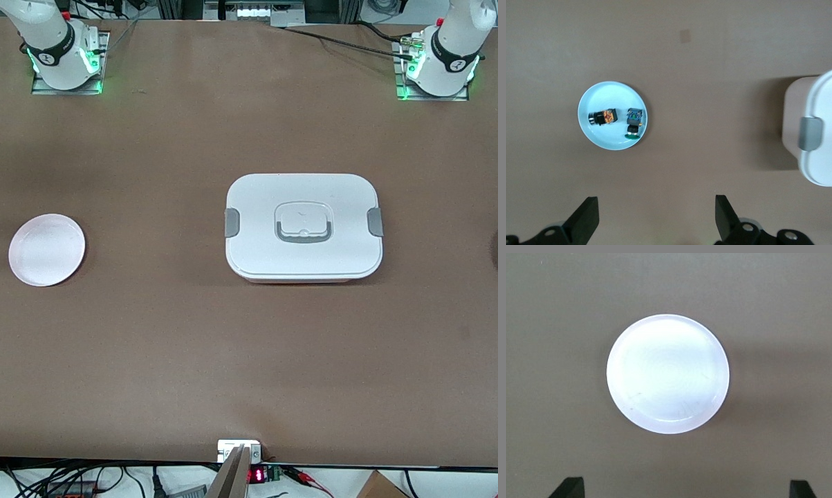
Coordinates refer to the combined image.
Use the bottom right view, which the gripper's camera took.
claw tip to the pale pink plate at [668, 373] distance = 0.379 m
